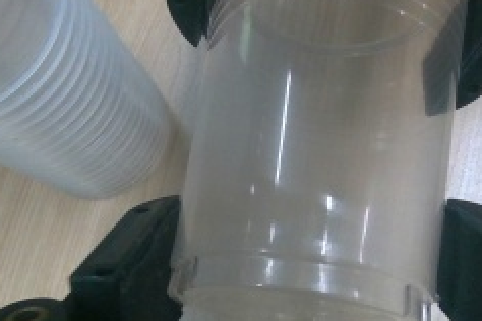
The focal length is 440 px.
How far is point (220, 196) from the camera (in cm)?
8.6
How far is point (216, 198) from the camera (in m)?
0.087
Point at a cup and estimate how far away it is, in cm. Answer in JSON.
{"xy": [310, 226], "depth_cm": 8.0}
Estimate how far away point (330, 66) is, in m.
0.084
